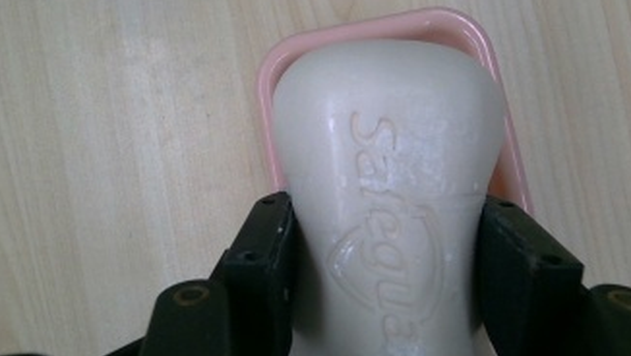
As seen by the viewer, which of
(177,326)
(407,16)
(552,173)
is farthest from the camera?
(552,173)

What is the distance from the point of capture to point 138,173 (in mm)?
181

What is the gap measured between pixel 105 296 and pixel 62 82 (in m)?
0.094

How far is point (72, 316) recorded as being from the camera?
17.8 cm

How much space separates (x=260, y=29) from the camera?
0.602ft

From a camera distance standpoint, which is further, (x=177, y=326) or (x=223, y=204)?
(x=223, y=204)

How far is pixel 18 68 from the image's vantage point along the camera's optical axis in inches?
7.46

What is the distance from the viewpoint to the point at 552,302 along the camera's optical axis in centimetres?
6.3

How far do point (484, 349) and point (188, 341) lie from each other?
0.053m

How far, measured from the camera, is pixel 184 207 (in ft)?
0.586

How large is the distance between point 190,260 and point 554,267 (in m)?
0.146

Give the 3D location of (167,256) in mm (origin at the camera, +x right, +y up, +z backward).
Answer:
(-61, -33, -177)

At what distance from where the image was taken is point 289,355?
77mm

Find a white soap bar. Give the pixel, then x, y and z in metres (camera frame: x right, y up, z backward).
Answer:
(386, 200), at (0.012, -0.004, -0.068)

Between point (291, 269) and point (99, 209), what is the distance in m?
0.135

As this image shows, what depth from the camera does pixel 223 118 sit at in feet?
0.593

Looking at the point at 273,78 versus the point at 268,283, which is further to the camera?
the point at 273,78

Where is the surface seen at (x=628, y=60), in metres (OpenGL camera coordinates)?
(0.133, 0.050, -0.171)
